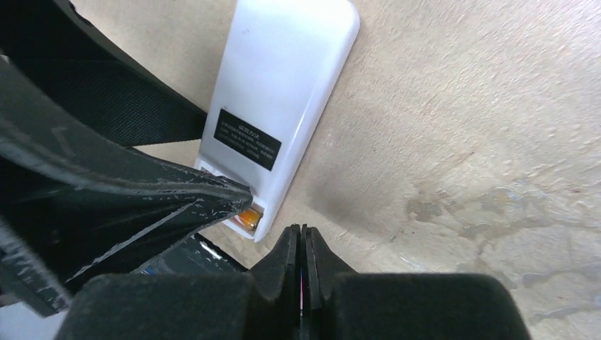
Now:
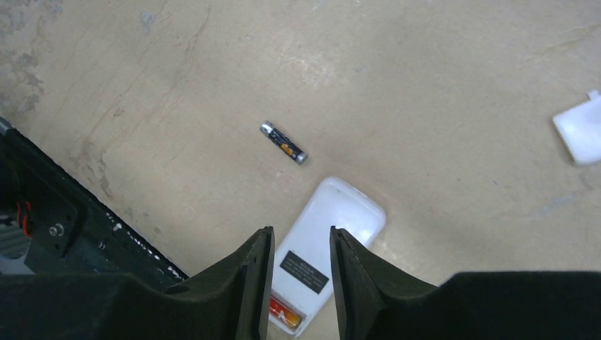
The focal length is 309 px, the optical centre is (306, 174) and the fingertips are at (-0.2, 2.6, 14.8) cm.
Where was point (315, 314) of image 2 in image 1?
[274, 206]
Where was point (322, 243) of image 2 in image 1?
[261, 84]
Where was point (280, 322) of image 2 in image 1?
[235, 224]
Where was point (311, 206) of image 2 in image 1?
[236, 25]
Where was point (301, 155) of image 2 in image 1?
out of view
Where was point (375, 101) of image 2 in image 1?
out of view
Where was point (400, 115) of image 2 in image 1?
out of view
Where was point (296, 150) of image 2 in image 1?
out of view
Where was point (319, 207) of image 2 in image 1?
[245, 24]
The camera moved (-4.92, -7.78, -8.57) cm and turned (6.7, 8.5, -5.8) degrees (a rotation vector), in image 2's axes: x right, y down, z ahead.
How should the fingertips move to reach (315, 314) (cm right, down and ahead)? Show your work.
In image 1: (274, 206)
Lens distortion: small
Without the rotation = (274, 206) rotated by (-6.7, -8.5, 5.8) degrees = (220, 239)
Disparity in x = 220 - 315 = -95 px
Pixels from centre = 220 - 306 = -86 px
Depth = (focal length * move right - pixels from centre * move ahead) / disparity = (309 * (-4.92) - (-86) * (-8.57)) / (-95) = (-1520.28 - 737.02) / (-95) = -2257.3 / (-95) = 23.8 cm
Right of the camera = (x - centre x) * depth / focal length = (315 - 306) * 23.8 / 309 = 0.7 cm
Down from the camera = (y - centre y) * depth / focal length = (314 - 174) * 23.8 / 309 = 10.8 cm
Offset = (right, down, depth) - fingertips = (0.7, 10.8, 23.8) - (-0.2, 2.6, 14.8) = (0.9, 8.2, 9.0) cm
Between the fingers? no
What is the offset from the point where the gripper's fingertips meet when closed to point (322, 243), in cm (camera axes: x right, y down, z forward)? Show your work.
In image 1: (261, 84)
Lens distortion: small
Without the rotation = (261, 84) rotated by (-6.7, -8.5, 5.8) degrees = (222, 114)
Disparity in y = 114 - 243 = -129 px
Pixels from centre = 114 - 174 = -60 px
Depth = (focal length * move down - pixels from centre * move ahead) / disparity = (309 * (-7.78) - (-60) * (-8.57)) / (-129) = (-2404.02 - 514.2) / (-129) = -2918.22 / (-129) = 22.6 cm
Right of the camera = (x - centre x) * depth / focal length = (322 - 306) * 22.6 / 309 = 1.2 cm
Down from the camera = (y - centre y) * depth / focal length = (243 - 174) * 22.6 / 309 = 5.0 cm
Offset = (right, down, depth) - fingertips = (1.2, 5.0, 22.6) - (-0.2, 2.6, 14.8) = (1.4, 2.4, 7.8) cm
Between the fingers? no
